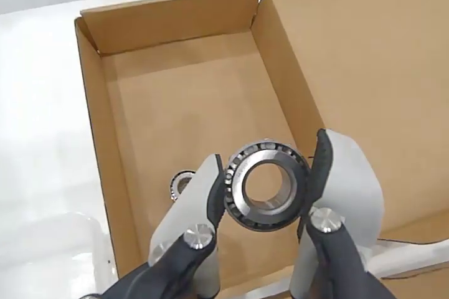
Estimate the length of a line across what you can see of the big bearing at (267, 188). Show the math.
True size ~ 3.7 cm
Endpoints: (267, 140), (267, 232)
Apparent size = 232 - 140 = 92 px
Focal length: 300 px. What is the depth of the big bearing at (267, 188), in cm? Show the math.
Depth = focal length * true size / apparent size = 300 * 3.7 / 92 = 12.1 cm
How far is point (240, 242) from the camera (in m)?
0.31
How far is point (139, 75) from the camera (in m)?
0.36
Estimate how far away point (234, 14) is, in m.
0.37
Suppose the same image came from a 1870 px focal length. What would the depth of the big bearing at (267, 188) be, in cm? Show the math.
Depth = focal length * true size / apparent size = 1870 * 3.7 / 92 = 75.2 cm
